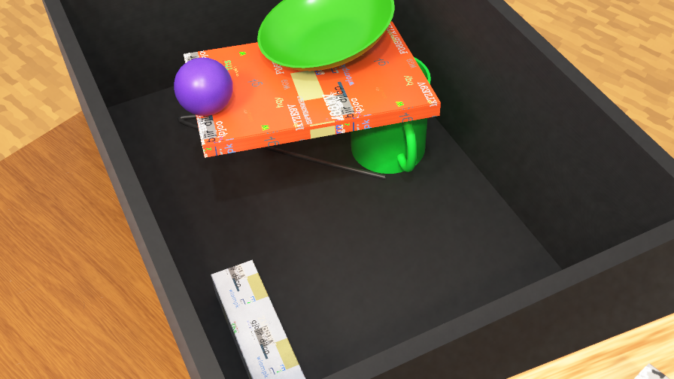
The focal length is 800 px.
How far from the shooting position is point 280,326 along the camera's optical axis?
2.465 feet

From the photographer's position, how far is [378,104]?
800mm

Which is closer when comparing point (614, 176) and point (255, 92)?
point (614, 176)

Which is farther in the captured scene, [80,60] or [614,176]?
[80,60]

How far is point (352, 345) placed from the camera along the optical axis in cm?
77.7

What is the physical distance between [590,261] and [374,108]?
29.8cm

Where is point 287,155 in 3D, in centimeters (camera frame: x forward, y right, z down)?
(94.6, -5.8, -4.0)

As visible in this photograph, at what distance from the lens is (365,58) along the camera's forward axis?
86.3 centimetres

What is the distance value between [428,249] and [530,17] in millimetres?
1732

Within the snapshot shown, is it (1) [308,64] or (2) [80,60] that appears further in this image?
(1) [308,64]

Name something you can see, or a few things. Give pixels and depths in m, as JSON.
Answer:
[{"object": "book", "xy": [314, 96], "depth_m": 0.814}, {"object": "ball", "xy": [203, 86], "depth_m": 0.754}, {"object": "bowl", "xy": [323, 31], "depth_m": 0.883}]

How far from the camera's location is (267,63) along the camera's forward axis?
86.1 cm

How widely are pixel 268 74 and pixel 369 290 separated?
0.818ft

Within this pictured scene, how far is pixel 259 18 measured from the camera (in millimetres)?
1022

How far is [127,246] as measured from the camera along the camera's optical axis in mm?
868

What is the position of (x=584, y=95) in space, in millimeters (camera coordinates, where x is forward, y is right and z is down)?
(687, 213, -81)

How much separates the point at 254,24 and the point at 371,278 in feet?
1.276

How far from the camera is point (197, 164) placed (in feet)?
3.091
